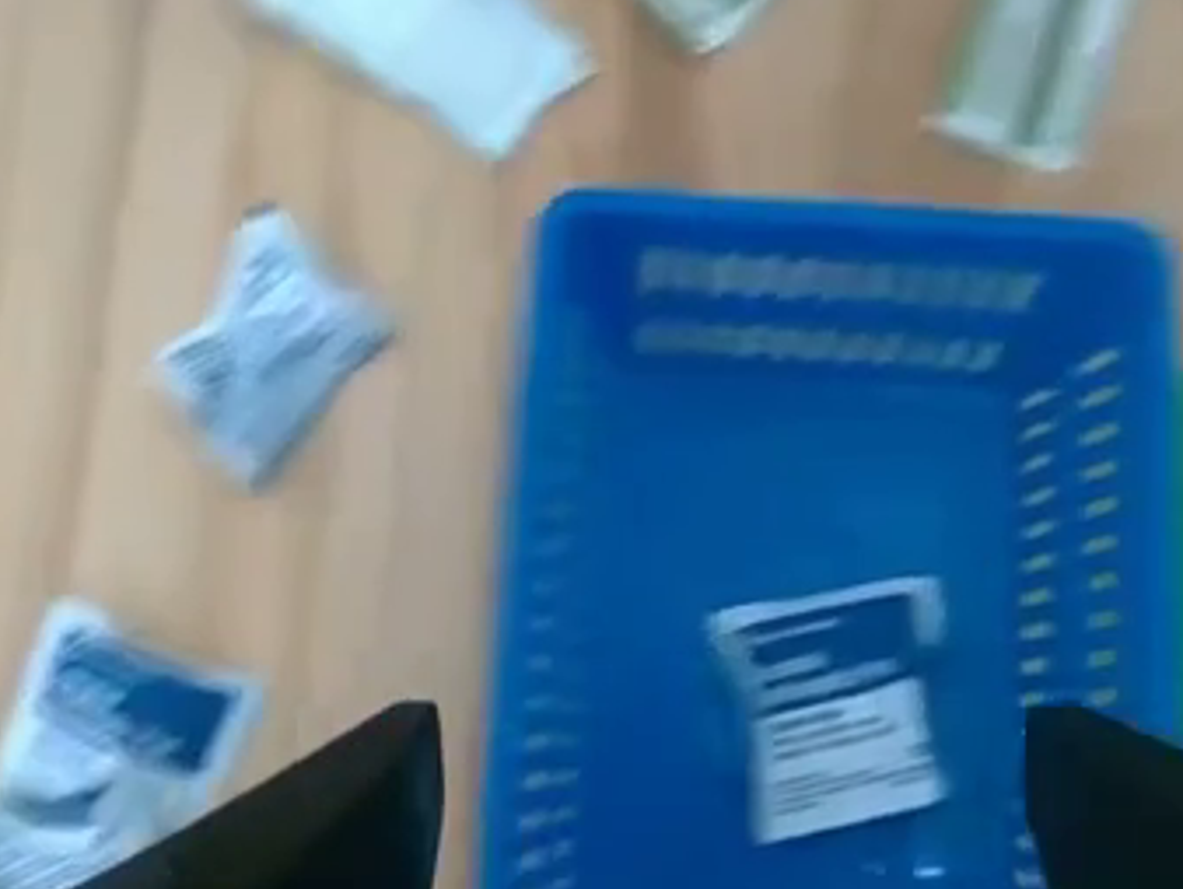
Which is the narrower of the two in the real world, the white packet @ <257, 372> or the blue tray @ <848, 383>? the white packet
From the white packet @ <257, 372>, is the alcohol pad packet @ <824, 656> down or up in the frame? down
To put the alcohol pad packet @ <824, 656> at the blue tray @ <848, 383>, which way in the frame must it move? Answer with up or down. up
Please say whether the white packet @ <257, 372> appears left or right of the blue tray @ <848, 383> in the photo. left
